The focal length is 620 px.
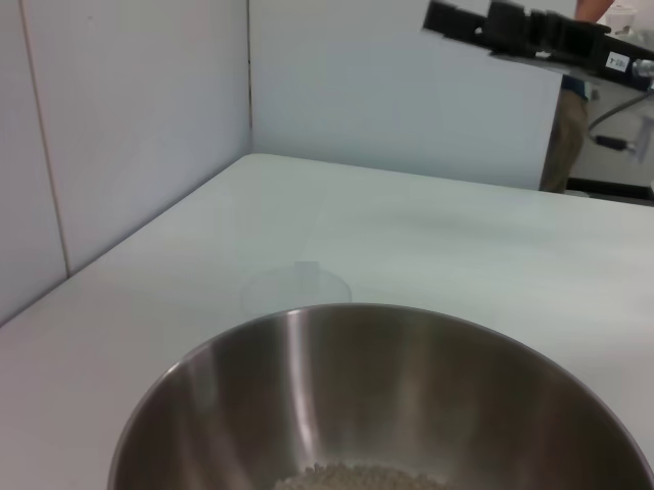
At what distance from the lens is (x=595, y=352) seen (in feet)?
1.567

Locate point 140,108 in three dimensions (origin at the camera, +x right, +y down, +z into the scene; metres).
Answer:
(-0.176, -0.137, 0.614)

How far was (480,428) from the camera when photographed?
344 mm

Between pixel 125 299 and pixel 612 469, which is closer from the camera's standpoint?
pixel 612 469

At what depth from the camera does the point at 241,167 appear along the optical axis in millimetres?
814

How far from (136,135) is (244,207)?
146 mm

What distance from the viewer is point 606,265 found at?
601mm

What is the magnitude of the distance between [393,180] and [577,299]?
1.005 feet

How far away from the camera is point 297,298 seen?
53.5cm

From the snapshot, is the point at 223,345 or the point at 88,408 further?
the point at 88,408

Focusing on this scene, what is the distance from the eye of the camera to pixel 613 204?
0.738 metres

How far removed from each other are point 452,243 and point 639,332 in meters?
0.193

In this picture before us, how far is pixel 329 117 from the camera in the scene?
83.6cm

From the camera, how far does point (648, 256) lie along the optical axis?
62.0 cm

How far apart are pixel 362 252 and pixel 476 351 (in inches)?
10.88

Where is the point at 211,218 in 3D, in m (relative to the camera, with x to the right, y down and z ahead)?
(-0.118, -0.031, 0.674)

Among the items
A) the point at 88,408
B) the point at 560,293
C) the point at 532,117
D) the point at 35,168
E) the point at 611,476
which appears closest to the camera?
the point at 611,476
